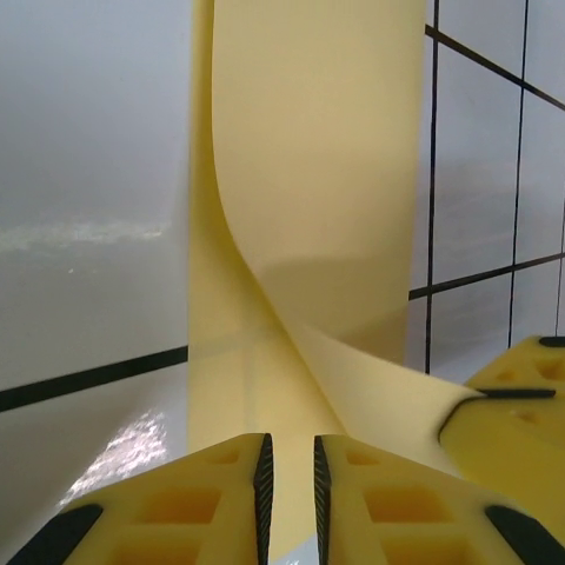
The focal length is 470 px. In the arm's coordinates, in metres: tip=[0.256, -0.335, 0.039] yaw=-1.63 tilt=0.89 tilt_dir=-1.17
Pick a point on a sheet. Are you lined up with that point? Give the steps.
Sheet: at (301, 178)
Going straight down, the gripper lands at: (201, 415)
Error right in the picture ≈ 0.035 m
Error up in the picture ≈ 0.060 m
Picture right, in the arm's axes = (cos(yaw), sin(yaw)) = (cos(-1.63), sin(-1.63)) = (-0.059, -0.998)
Picture up, in the arm's axes = (-sin(yaw), cos(yaw)) = (0.998, -0.059)
Move = error right × picture right + error up × picture up = 0.035 × (-0.059, -0.998) + 0.060 × (0.998, -0.059) = (0.058, -0.038) m
Goal = tip + move = (0.256, -0.335) + (0.058, -0.038) = (0.314, -0.373) m
Length of the move = √(0.058² + (-0.038)²) = 0.069 m
Lined up (within 0.02 m)? 0.069 ≥ 0.02, so no
